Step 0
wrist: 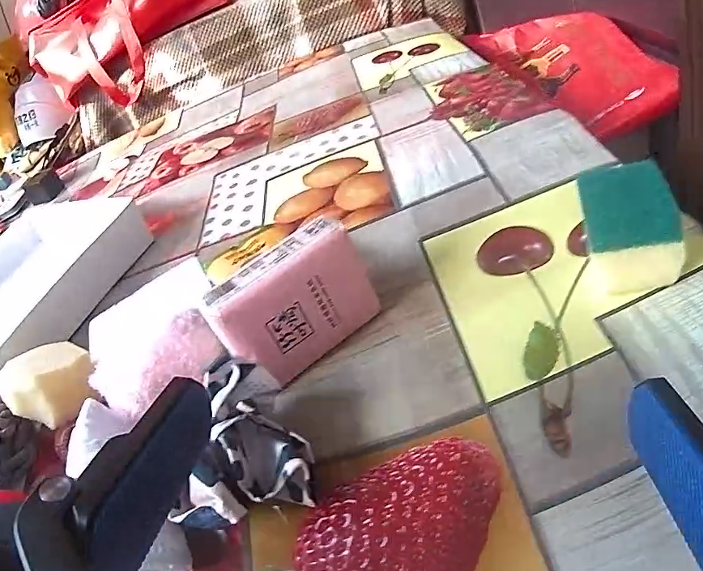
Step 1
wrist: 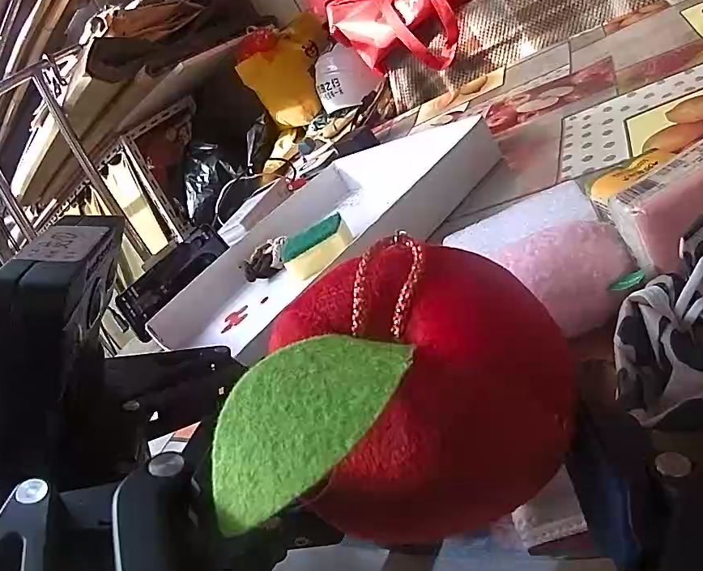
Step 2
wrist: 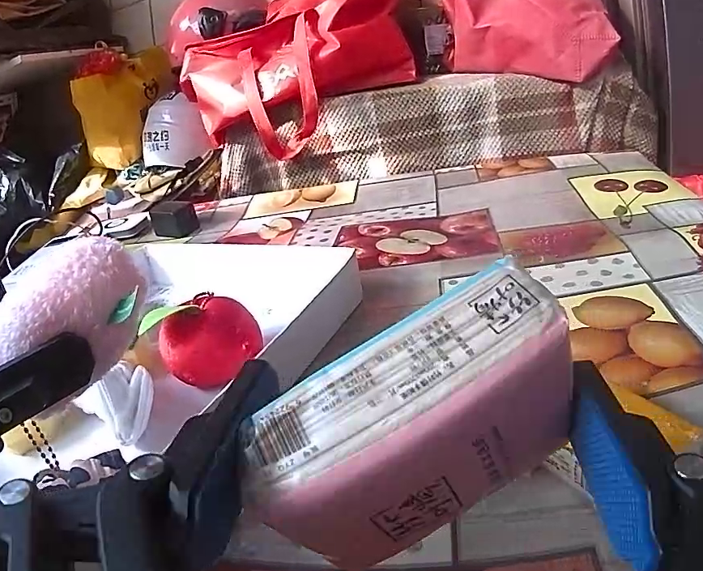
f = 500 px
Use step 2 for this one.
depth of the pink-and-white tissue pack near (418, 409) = 8.8 centimeters.
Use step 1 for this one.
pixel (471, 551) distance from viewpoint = 14.6 centimeters.
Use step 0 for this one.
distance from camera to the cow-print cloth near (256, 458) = 17.4 centimeters.
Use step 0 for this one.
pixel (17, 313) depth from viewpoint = 39.7 centimeters.
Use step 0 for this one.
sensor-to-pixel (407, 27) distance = 62.9 centimeters.
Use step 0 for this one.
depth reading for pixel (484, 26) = 73.4 centimeters.
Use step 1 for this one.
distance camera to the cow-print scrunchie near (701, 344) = 11.8 centimeters.
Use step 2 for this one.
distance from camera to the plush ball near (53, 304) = 14.3 centimeters.
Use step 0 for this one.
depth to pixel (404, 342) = 22.4 centimeters.
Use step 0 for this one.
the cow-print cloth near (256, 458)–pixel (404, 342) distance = 8.6 centimeters.
